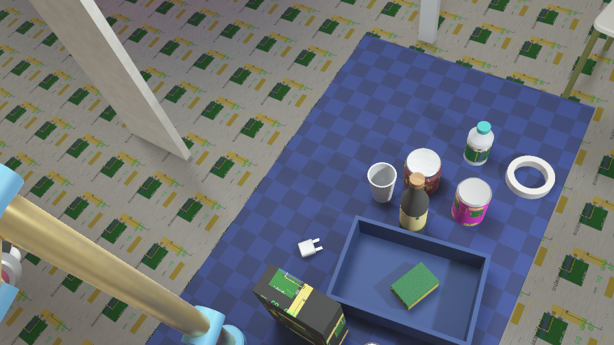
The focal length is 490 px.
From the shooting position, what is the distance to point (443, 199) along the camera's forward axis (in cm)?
118.1

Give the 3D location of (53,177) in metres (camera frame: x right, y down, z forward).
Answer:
(-1.302, 0.026, 2.497)

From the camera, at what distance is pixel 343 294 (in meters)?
1.093

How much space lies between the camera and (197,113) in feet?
8.472

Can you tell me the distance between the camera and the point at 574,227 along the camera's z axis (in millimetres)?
1992

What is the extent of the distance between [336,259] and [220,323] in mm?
334

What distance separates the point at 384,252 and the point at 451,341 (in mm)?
254

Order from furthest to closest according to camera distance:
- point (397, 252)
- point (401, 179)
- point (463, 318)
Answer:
point (401, 179) > point (397, 252) > point (463, 318)

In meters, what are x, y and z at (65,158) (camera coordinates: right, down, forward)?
(-1.269, -0.074, 2.551)

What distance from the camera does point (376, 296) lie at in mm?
1081

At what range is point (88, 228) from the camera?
2311 mm

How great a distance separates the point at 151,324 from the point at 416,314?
1362 millimetres

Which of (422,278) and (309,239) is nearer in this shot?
(422,278)

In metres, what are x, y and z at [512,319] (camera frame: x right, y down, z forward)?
(0.780, 0.559, 1.847)

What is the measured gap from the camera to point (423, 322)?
40.91 inches

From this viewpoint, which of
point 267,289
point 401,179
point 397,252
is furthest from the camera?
point 401,179

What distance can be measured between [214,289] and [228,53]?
6.262 feet

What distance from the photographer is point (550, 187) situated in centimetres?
113.2

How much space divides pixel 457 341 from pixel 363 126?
60.8 centimetres

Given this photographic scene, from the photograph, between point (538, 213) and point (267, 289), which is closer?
point (267, 289)

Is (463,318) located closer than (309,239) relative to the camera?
Yes

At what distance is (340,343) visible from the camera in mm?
1030

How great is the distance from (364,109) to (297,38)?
5.067ft
